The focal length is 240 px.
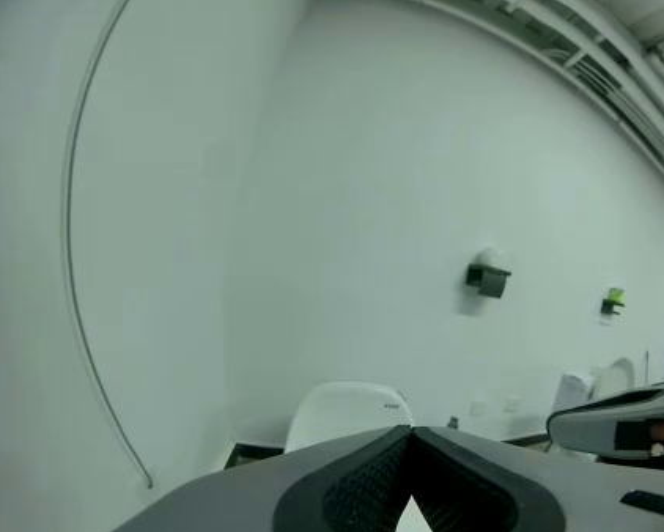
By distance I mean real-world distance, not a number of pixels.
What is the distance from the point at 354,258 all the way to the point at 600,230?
5.196 ft

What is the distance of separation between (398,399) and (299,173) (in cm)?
94.6

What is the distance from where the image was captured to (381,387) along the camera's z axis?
0.70m

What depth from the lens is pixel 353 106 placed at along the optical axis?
1006mm

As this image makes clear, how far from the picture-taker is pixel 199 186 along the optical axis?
0.73m

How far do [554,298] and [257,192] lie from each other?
1595 mm

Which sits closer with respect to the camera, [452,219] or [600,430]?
[600,430]

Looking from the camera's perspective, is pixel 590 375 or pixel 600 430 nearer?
pixel 600 430

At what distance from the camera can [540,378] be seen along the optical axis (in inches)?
36.94

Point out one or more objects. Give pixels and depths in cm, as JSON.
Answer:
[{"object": "toilet", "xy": [345, 410], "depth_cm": 67.1}]

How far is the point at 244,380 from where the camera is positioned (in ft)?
3.35

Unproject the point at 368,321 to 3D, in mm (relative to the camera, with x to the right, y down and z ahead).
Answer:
(152, 238, 996)

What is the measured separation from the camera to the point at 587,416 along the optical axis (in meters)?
0.07

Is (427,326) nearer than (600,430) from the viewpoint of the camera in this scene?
No

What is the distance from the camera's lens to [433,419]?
97.2cm

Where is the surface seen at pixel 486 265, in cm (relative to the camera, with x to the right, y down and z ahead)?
(65.4, -2.4, 88.0)

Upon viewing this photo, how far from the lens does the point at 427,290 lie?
98.3 cm

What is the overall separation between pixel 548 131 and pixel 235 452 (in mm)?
2399
